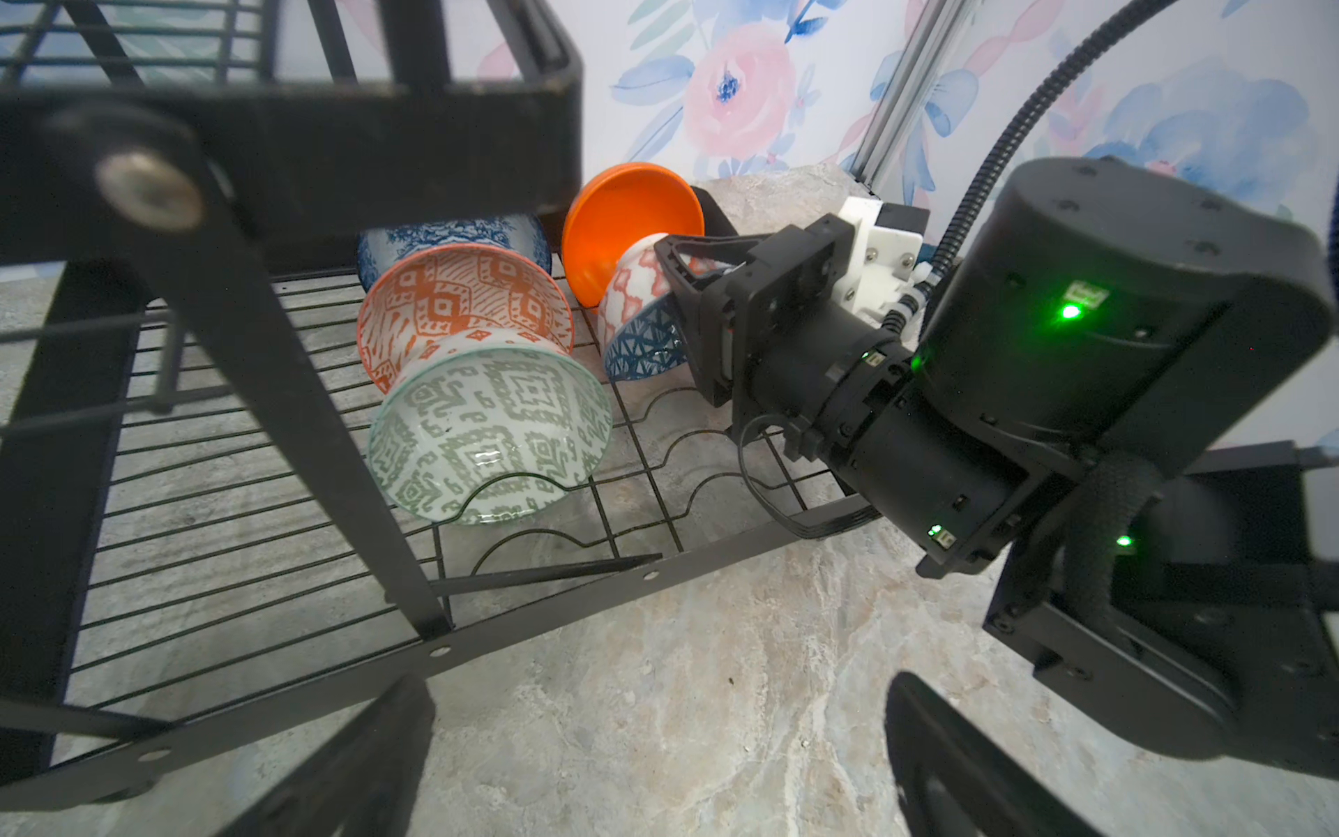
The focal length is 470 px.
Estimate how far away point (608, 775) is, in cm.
23.2
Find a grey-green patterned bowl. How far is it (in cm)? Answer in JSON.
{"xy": [495, 408], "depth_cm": 28.1}
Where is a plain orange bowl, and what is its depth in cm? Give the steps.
Location: (639, 199)
Endpoints: (563, 262), (685, 181)
Apparent size = sqrt((685 - 563)^2 + (262 - 181)^2) = 146 px
Actual size: about 10.4 cm
Distance = focal length * actual size / apparent size = 470 * 10.4 / 146 = 33.5 cm
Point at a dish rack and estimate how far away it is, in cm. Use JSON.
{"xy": [225, 594], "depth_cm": 24.5}
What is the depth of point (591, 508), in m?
0.305
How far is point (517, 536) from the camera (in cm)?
26.2
